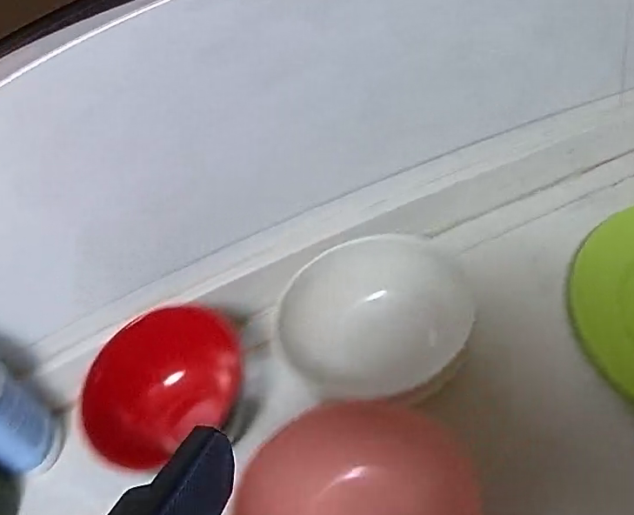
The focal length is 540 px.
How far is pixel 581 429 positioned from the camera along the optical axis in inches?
10.77

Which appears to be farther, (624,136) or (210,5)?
(624,136)

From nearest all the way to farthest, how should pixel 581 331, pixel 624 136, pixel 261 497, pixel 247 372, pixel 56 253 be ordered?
pixel 261 497 → pixel 581 331 → pixel 56 253 → pixel 247 372 → pixel 624 136

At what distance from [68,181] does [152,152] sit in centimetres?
5.9

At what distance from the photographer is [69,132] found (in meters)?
0.296

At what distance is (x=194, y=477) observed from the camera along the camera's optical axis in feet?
0.302

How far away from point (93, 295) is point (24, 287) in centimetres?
5.4

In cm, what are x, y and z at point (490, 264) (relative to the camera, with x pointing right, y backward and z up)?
(13.0, -38.6, -0.5)

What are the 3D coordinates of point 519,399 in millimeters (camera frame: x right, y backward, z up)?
(122, -301, -88)

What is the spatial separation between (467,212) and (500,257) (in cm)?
5.0

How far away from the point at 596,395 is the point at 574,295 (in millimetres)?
70

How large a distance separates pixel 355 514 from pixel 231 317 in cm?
18.4

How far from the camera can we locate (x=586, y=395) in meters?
0.288

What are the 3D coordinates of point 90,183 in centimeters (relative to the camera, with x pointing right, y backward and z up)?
(-14.9, -32.1, 4.7)

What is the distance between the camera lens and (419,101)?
359 millimetres

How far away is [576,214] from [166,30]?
13.22 inches

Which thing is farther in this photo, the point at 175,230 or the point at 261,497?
the point at 175,230

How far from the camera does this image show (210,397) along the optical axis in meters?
0.348

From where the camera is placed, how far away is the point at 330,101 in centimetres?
34.1

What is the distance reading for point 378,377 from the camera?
1.119 ft

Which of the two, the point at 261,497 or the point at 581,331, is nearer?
the point at 261,497

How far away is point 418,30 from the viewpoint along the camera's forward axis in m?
0.326

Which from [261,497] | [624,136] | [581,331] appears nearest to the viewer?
[261,497]
